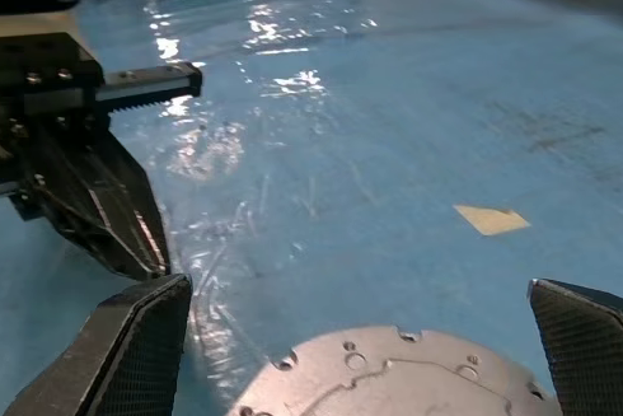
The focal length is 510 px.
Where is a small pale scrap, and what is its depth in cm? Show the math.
Pixel: (488, 220)
Endpoints: (466, 219), (529, 225)
Span in the image = √((529 - 466)² + (225 - 219)²) = 63 px
Actual span ≈ 3.1 cm
Depth = focal length · actual span / span in the image = 510 · 3.1 / 63 = 25.1 cm
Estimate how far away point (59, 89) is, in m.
0.17
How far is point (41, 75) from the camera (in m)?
0.16
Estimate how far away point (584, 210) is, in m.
0.26
